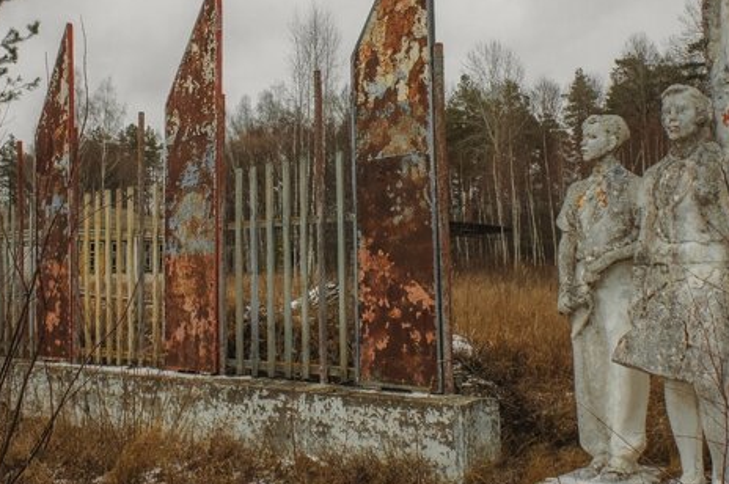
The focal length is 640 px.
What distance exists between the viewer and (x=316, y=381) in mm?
4480

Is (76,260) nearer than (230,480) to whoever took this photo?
No

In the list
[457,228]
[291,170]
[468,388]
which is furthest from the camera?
[457,228]

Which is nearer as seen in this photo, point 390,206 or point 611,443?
point 611,443

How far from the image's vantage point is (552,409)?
4.85 meters

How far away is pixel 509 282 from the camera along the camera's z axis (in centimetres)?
1136

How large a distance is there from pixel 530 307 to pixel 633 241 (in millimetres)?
4802

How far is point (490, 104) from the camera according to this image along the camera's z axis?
24.3 metres

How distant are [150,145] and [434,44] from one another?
96.6 feet

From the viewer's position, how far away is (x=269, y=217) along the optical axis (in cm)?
452

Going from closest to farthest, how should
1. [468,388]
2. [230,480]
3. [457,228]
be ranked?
[230,480] < [468,388] < [457,228]

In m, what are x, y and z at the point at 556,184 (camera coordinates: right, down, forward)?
(8.22, -2.48, 27.36)

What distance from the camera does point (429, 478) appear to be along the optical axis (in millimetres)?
3562

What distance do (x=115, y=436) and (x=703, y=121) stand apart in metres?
3.90

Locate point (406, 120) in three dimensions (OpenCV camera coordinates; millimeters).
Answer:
(260, -764, 3970)

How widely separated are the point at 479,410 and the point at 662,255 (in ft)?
4.42

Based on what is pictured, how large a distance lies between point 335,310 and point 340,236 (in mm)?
2380

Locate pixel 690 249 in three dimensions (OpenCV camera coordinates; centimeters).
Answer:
(149, 3, 296)

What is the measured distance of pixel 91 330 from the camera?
5.59 metres

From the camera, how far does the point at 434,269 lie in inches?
150

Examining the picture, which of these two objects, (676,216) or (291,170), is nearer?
(676,216)

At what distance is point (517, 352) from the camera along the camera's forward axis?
6531 mm

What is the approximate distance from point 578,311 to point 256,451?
2200 mm
